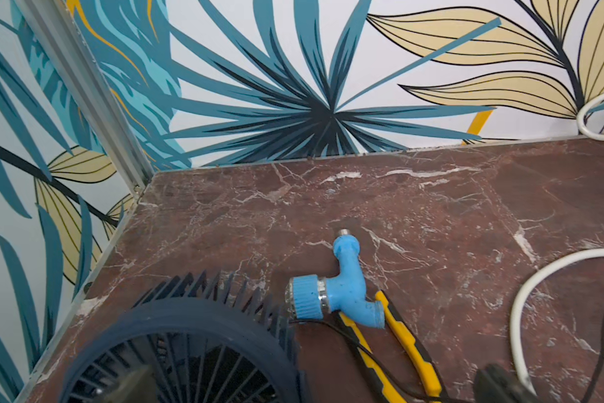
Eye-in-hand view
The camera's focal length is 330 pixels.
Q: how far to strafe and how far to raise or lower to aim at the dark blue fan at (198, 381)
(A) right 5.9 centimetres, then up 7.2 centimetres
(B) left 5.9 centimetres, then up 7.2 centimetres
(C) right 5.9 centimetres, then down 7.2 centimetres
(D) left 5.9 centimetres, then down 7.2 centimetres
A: (D)
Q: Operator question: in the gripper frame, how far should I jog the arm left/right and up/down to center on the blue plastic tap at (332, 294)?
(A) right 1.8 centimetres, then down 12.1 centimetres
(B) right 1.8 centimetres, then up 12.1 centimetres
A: (A)
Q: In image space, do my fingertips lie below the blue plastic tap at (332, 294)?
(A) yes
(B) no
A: (A)
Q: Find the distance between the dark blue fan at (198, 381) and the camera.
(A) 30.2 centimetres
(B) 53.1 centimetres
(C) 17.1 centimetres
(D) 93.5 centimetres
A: (C)
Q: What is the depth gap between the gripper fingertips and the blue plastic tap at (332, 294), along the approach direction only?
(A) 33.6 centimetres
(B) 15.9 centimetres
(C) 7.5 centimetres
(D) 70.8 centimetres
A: (B)
